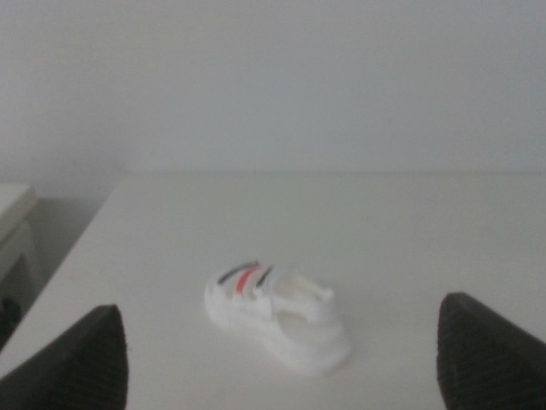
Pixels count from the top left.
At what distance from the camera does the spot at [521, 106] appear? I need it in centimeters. About 61.2 cm from the camera.
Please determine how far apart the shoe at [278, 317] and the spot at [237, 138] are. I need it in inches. Approximately 12.7 in.
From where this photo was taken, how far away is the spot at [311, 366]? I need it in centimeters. About 34.5 cm.
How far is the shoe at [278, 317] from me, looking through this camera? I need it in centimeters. Depth: 36.1 cm.
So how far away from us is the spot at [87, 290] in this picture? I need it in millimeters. Depth: 437 mm.
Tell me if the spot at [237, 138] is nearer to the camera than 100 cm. yes
